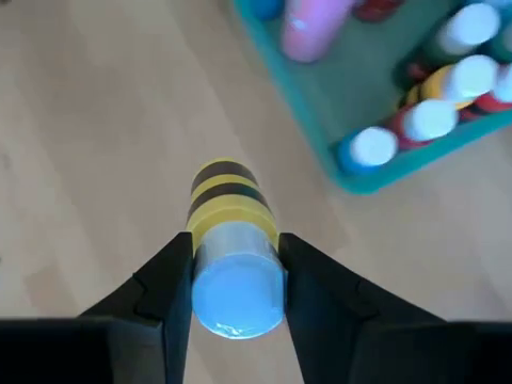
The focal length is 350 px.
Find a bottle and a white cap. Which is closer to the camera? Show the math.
Bottle: pixel (460, 81), depth ≈ 23.1 cm
White cap: pixel (237, 287), depth ≈ 8.8 cm
Comparison: 8.8 < 23.1
Closer to the camera: white cap
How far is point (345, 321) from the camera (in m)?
0.064
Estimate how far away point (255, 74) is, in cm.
34.8
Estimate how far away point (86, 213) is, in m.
0.370
